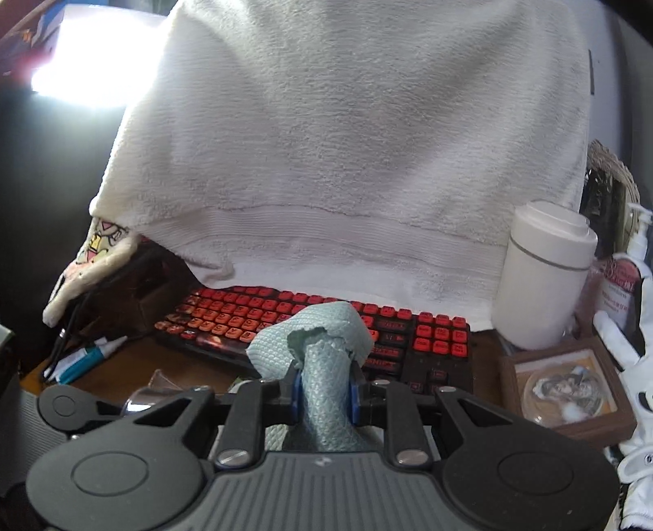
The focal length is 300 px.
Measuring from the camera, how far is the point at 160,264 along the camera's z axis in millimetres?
341

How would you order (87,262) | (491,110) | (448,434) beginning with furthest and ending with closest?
(87,262) → (491,110) → (448,434)

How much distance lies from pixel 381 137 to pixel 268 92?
12.7cm

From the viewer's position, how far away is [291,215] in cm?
33.9

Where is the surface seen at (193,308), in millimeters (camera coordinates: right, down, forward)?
(-155, 14, 338)

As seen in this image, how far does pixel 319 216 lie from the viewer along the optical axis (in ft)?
1.093

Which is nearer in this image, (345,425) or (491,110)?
(345,425)

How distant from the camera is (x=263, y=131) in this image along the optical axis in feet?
0.948

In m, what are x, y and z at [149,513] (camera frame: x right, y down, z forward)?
(-0.029, 0.036, 0.035)

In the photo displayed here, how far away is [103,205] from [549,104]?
0.505 m

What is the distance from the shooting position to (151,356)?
0.991 ft

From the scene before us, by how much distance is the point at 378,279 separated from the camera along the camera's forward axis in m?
0.352

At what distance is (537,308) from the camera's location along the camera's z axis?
0.227 meters

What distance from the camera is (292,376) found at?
11.0cm

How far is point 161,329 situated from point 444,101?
38.4 cm

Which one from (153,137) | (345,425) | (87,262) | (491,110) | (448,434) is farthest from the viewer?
(87,262)

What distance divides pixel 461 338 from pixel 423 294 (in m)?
0.087

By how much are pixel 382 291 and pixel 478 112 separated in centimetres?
22.8

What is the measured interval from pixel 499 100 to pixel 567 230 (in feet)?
0.480

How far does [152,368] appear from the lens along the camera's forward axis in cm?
28.6

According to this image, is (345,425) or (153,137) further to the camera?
(153,137)

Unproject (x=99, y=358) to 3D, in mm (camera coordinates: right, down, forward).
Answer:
(-266, 73, 284)

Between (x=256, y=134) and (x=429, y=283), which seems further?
(x=429, y=283)
